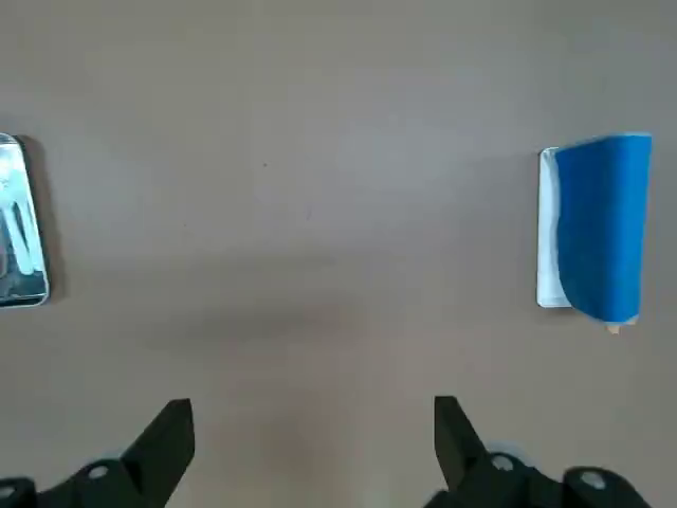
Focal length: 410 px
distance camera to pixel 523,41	22.9 in
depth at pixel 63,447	27.1 in
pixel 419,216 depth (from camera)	24.4 in
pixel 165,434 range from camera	4.7 in
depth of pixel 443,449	4.9 in
